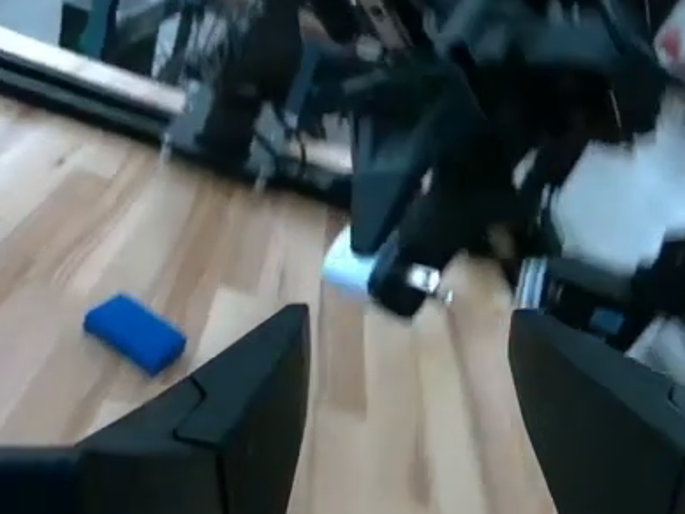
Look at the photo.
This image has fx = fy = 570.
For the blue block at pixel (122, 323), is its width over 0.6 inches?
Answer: yes
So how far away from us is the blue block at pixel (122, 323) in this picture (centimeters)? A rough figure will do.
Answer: Maybe 38 centimeters.
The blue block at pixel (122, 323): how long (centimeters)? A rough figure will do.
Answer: Roughly 6 centimeters.
